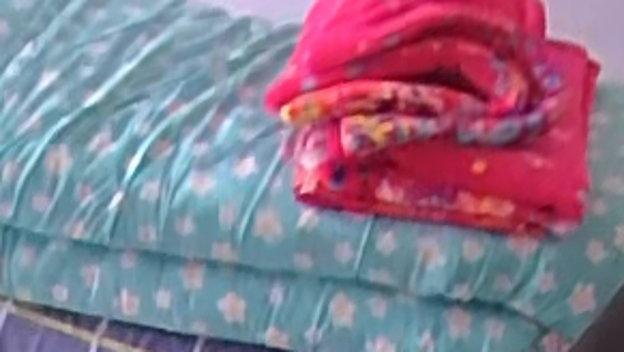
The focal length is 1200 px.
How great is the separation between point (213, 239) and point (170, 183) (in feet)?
0.25

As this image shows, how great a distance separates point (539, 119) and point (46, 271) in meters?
0.50

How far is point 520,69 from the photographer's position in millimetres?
1044

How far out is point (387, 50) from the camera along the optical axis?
3.554 ft

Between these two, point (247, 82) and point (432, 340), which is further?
point (247, 82)

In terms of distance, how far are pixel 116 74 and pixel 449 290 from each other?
1.354ft

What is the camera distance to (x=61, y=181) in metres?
1.14

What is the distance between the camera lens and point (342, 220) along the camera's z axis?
1092mm

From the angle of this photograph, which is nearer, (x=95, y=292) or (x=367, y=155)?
(x=367, y=155)

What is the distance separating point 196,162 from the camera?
1.14 meters

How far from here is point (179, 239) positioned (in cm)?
113.9

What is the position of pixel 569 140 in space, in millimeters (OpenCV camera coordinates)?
(237, -32, 1117)

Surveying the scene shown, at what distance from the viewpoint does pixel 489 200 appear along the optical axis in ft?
3.46

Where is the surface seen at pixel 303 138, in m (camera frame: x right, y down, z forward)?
(-0.008, -0.033, 1.072)

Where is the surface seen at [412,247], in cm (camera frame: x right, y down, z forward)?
(9.0, 6.4, 107.6)

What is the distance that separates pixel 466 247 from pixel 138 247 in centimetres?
30.7

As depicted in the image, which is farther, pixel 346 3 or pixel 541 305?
pixel 346 3

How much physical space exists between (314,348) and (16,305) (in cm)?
30.7

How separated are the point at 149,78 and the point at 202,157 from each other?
0.431ft

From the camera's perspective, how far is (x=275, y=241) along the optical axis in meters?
1.11

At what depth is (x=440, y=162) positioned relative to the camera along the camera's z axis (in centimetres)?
103.1
